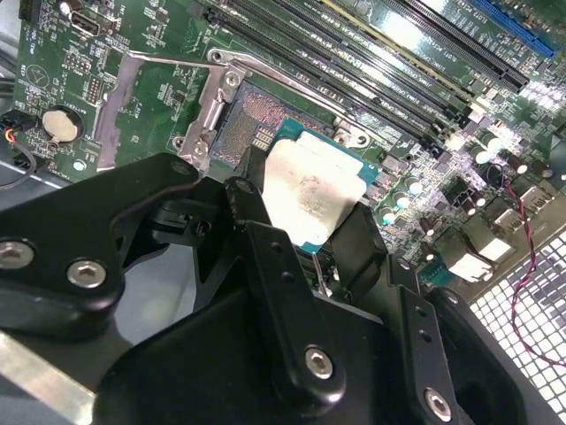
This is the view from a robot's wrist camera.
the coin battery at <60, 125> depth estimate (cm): 20.5
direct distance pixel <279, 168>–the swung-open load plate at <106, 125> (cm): 7.5
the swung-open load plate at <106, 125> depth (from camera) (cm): 14.6
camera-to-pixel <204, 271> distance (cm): 10.5
